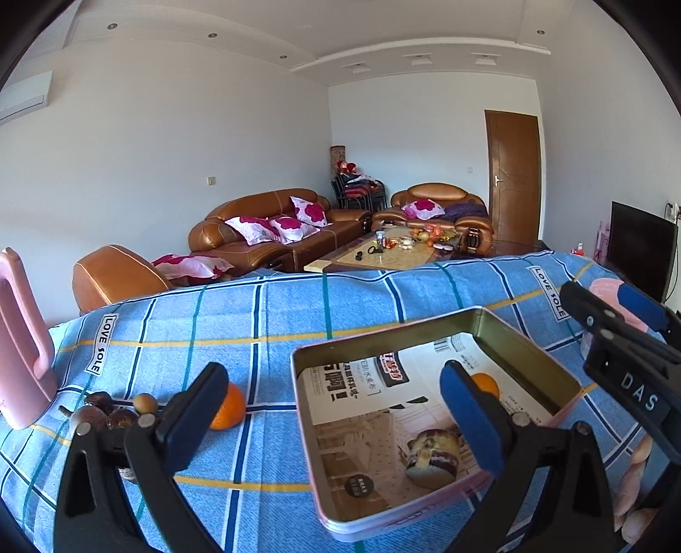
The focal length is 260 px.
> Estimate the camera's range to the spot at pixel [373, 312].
around 28 cm
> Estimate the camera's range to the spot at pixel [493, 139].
around 290 cm
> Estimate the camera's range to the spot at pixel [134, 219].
around 167 cm
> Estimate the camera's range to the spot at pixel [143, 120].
around 145 cm
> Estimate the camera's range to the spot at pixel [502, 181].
around 311 cm
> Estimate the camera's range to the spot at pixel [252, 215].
around 246 cm
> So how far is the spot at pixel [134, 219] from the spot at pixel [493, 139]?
around 461 cm
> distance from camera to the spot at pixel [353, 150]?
around 394 cm
